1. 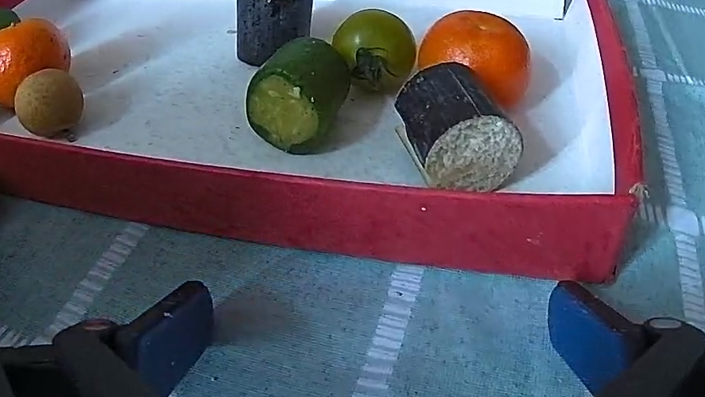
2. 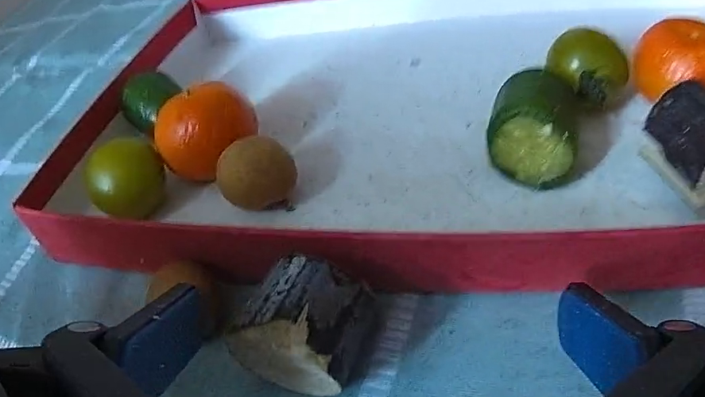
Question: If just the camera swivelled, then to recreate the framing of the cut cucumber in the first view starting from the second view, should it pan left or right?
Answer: right

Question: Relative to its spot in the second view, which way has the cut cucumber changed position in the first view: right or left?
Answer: left

